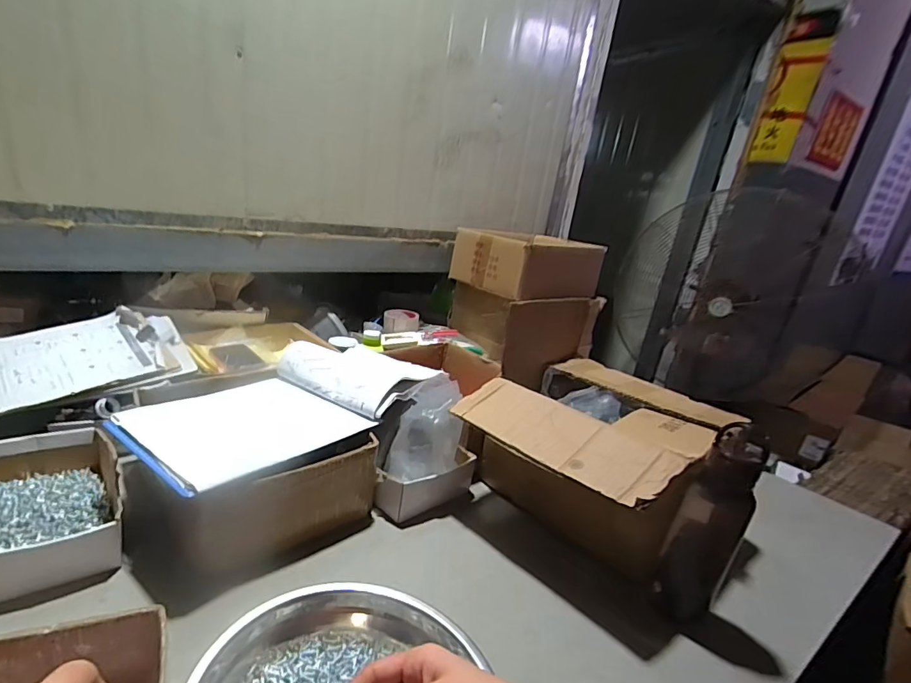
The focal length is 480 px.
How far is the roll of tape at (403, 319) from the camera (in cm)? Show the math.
Opposite edges: (383, 321), (419, 319)
Physical size ≈ 9.3 cm
Size in pixels = √((419 − 383)² + (321 − 319)²) = 36 px
Depth = focal length × physical size / size in pixels = 480 × 9.3 / 36 = 124.0 cm
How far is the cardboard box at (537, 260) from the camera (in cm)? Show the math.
Opposite edges: (450, 260), (600, 274)
Physical size ≈ 38.3 cm
Size in pixels = √((600 − 450)² + (274 − 260)²) = 151 px
Depth = focal length × physical size / size in pixels = 480 × 38.3 / 151 = 121.7 cm
